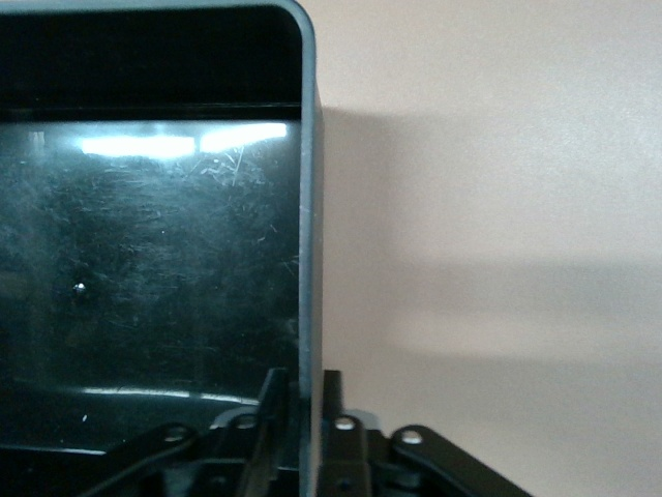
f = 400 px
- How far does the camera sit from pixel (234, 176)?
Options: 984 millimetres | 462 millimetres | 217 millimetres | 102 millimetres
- 217 millimetres
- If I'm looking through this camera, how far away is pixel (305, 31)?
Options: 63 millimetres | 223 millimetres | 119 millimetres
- 119 millimetres
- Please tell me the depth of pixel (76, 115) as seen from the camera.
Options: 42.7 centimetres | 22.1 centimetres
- 22.1 centimetres
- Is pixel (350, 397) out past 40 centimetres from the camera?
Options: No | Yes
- No
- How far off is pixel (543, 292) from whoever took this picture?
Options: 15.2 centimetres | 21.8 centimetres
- 21.8 centimetres
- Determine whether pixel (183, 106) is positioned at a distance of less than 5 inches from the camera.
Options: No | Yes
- No
